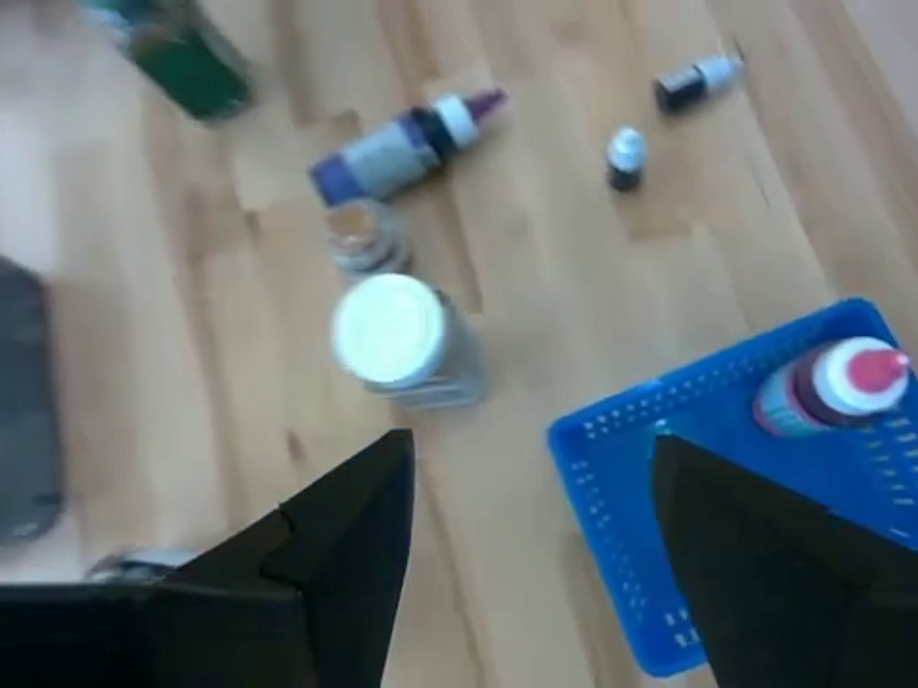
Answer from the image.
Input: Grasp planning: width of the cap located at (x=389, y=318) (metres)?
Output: 0.046
